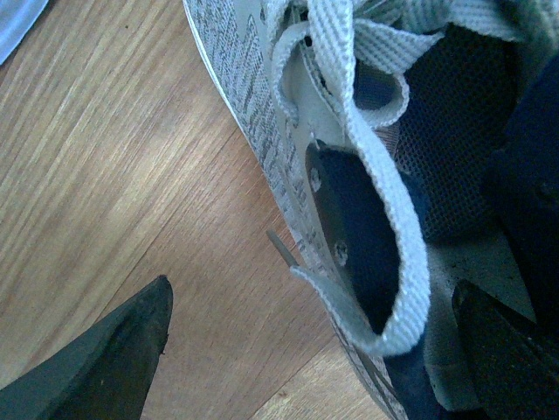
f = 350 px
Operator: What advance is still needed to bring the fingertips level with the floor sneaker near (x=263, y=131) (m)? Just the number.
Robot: 0.020
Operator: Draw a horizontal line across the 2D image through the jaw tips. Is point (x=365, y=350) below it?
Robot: yes
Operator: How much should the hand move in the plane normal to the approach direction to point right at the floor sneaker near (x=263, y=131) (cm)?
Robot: left: 1.3; up: 4.0
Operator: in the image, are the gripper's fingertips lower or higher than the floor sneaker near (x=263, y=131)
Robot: lower
